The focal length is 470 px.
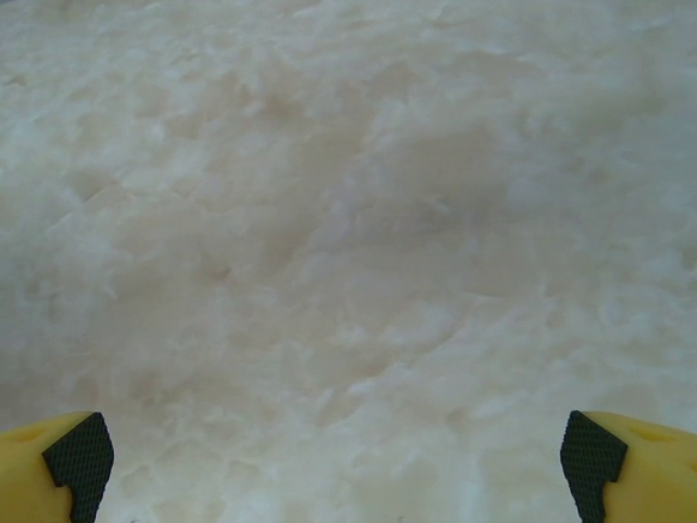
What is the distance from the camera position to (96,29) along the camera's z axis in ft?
1.392

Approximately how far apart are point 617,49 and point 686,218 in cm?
12.1

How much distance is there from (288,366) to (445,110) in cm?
19.4

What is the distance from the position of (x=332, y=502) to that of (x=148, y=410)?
0.128 m

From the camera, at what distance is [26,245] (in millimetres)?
356

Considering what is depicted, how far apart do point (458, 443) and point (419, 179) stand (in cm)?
15.8

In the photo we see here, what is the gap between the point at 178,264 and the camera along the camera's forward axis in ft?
1.051

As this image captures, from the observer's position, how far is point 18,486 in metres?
0.069

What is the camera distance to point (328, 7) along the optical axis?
0.369 metres

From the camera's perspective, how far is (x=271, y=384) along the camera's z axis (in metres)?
0.278

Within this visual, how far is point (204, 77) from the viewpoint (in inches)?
14.70

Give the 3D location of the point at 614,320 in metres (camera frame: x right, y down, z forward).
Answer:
(0.140, 0.031, 0.250)

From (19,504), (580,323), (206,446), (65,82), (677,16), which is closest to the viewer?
(19,504)

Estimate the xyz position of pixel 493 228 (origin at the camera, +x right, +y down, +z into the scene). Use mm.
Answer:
(86, -20, 281)

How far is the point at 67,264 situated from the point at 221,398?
0.165 metres

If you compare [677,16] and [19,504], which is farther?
[677,16]

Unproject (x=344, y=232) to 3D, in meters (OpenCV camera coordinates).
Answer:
(-0.002, -0.019, 0.301)

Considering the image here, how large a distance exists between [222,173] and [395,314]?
6.43 inches

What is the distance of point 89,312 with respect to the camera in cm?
32.3

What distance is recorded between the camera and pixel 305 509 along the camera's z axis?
252 mm

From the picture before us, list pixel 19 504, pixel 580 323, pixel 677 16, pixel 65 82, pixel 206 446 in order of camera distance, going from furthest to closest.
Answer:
1. pixel 65 82
2. pixel 677 16
3. pixel 206 446
4. pixel 580 323
5. pixel 19 504

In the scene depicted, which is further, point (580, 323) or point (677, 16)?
point (677, 16)

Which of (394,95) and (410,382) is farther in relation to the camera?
(394,95)
